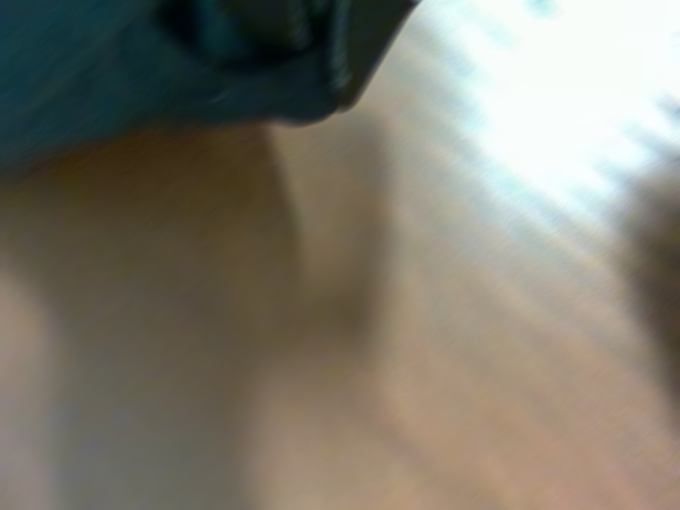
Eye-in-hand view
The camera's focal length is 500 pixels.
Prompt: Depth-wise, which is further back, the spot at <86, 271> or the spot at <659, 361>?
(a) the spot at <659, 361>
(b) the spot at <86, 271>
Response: (b) the spot at <86, 271>

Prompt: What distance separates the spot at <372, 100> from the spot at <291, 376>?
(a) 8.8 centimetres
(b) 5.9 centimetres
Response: (a) 8.8 centimetres

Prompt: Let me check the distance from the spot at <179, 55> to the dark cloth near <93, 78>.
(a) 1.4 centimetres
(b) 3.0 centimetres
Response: (b) 3.0 centimetres

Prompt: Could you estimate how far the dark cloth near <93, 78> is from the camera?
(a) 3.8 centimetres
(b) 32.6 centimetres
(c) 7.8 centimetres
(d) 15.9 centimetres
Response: (d) 15.9 centimetres

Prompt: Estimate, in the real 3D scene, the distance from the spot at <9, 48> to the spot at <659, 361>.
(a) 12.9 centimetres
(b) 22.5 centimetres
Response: (b) 22.5 centimetres

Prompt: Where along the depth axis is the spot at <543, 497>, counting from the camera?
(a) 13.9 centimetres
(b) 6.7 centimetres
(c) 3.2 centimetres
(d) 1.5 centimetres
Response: (a) 13.9 centimetres

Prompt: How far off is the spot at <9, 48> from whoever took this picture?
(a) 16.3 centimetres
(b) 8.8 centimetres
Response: (a) 16.3 centimetres

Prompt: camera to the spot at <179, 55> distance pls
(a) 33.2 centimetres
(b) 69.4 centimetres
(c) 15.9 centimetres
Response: (c) 15.9 centimetres

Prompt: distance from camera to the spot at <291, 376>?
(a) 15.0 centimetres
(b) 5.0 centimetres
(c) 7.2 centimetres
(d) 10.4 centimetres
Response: (a) 15.0 centimetres

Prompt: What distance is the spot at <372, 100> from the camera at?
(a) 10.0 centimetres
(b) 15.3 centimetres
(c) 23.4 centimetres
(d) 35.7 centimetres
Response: (b) 15.3 centimetres

